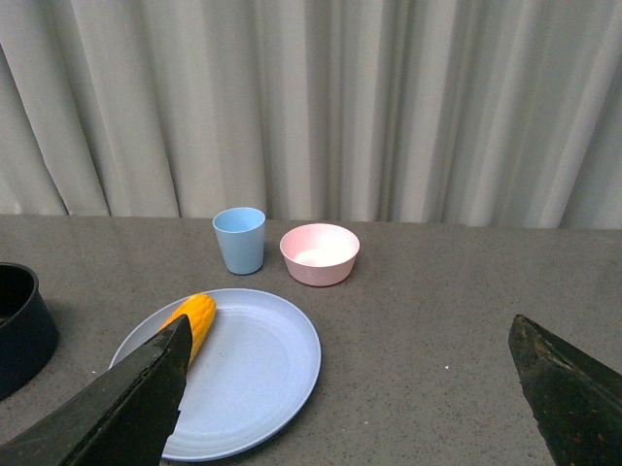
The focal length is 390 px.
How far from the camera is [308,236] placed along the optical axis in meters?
0.639

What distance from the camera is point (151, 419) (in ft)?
0.259

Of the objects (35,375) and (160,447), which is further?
(35,375)

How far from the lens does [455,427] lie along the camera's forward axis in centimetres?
36.9

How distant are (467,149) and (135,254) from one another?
1.979ft

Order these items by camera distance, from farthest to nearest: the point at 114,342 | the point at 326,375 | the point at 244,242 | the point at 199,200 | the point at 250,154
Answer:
the point at 199,200, the point at 250,154, the point at 244,242, the point at 114,342, the point at 326,375

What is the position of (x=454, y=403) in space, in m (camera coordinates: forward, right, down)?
(0.391, 0.145, 0.169)

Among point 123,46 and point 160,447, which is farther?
point 123,46

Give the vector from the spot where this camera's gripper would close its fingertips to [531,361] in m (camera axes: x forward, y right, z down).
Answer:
(-0.010, 0.044, 0.007)

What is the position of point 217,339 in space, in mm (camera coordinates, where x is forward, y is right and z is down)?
(468, -114, 123)

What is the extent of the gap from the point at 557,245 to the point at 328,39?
511 millimetres

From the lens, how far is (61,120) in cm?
65.9

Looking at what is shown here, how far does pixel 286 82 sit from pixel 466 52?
287mm

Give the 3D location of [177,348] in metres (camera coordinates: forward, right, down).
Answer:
(0.090, -0.031, 0.026)

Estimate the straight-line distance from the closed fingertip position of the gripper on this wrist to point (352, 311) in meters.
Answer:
0.424

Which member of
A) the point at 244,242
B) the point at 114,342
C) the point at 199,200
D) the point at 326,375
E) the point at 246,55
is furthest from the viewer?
the point at 199,200

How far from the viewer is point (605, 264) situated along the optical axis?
599 millimetres

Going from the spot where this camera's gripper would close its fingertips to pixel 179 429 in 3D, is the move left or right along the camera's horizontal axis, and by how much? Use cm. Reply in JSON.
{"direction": "left", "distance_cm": 13.5}

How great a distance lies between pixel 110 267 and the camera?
0.618 m

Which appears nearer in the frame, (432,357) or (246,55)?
(432,357)

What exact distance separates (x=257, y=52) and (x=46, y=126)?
1.260 feet

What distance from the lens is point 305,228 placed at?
63.8cm

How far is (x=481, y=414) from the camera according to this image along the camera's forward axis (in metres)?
0.380

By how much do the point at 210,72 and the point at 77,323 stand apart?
41.5 centimetres

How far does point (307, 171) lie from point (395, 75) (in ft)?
0.703

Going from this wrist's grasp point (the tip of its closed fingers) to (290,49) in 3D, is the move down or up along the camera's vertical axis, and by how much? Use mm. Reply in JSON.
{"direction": "up", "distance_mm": 315}

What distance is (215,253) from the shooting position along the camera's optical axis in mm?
645
